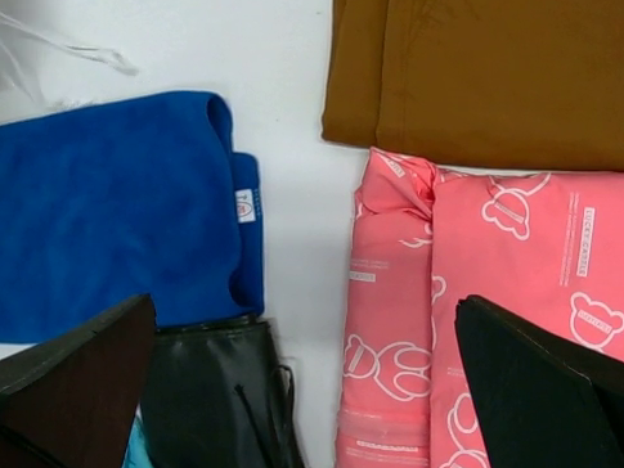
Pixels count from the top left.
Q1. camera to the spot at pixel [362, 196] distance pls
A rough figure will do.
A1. about 36cm

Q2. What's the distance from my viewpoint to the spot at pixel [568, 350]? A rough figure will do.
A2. about 10cm

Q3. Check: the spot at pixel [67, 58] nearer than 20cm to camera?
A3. nope

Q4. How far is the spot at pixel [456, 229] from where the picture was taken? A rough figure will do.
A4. about 33cm

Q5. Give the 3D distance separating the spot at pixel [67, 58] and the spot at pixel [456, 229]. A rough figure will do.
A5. about 36cm

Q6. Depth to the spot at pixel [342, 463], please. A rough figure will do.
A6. about 36cm

